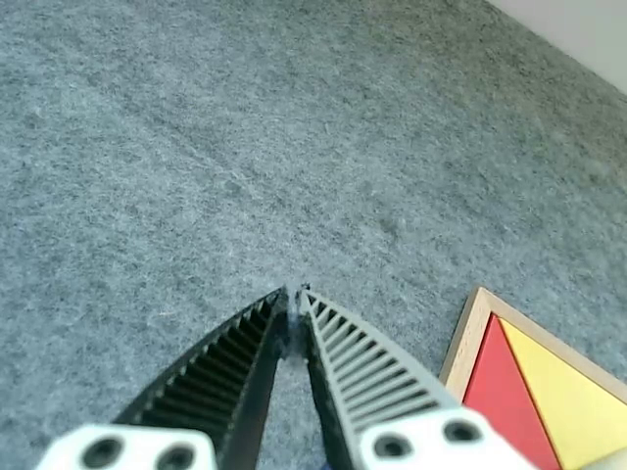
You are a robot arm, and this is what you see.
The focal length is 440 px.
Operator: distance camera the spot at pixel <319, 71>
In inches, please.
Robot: 10.4 inches
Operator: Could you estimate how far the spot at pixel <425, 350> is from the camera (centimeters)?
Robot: 20.0 centimeters
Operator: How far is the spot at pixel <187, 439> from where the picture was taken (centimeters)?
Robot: 7.0 centimeters
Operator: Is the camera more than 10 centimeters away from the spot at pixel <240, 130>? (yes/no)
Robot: yes
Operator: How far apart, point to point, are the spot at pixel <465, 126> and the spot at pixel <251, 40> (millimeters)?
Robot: 144 millimeters
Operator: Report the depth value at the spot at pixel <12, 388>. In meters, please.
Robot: 0.144 meters
